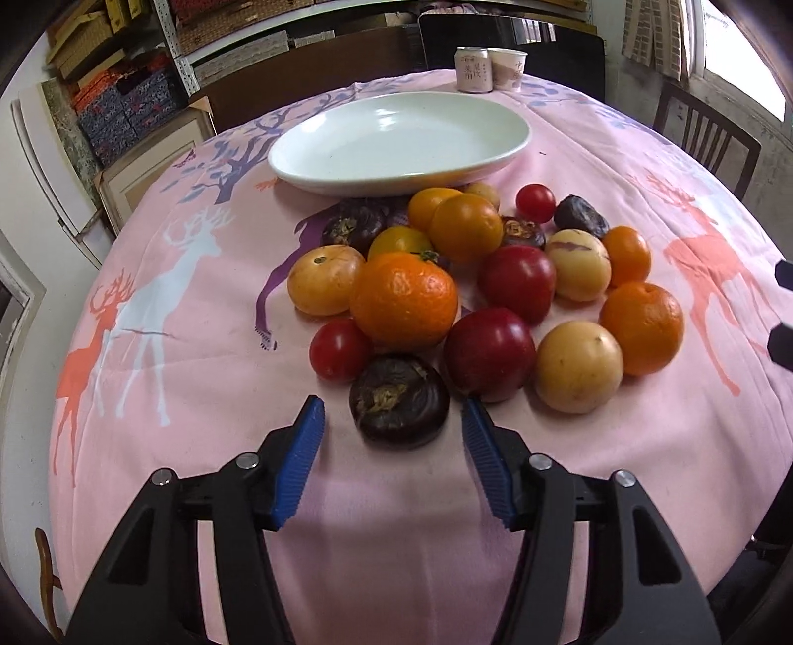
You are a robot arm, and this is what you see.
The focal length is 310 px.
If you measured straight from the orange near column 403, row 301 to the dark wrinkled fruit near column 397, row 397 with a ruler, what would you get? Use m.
0.037 m
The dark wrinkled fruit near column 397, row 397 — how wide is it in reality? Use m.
0.039 m
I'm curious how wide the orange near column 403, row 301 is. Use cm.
4.3 cm
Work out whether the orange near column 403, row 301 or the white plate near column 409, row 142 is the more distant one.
The white plate
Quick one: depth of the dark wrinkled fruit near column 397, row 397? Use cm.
11.5 cm
